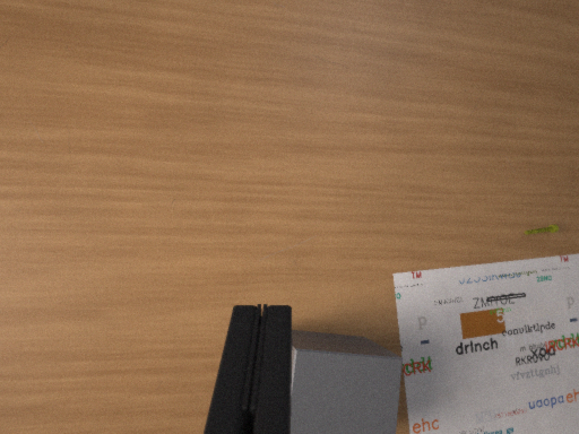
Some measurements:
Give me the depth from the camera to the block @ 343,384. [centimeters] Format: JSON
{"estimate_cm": 18.0}

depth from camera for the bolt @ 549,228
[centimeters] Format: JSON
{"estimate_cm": 26.5}

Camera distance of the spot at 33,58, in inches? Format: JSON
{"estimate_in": 8.4}

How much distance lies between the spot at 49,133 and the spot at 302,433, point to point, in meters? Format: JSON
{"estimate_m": 0.205}

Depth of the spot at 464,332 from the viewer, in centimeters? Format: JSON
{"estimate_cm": 25.0}

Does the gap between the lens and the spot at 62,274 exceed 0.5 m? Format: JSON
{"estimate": false}

